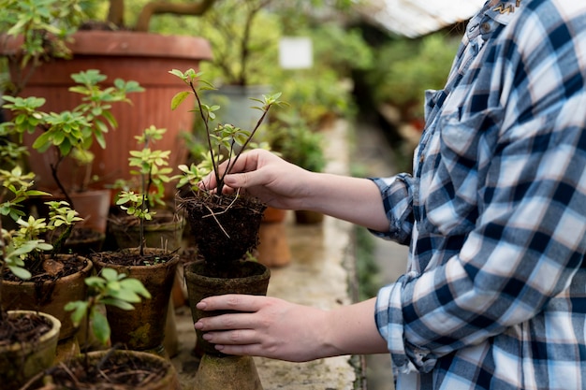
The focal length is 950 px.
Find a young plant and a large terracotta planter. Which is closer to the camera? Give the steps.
Young plant: at (217, 208), depth ≈ 126.1 cm
Large terracotta planter: at (129, 117), depth ≈ 196.6 cm
Depths: 126.1 < 196.6
Closer to the camera: young plant
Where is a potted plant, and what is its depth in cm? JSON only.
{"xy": [143, 255], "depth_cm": 133.5}
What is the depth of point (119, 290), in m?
1.043
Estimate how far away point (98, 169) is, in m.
1.975
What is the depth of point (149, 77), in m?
1.993
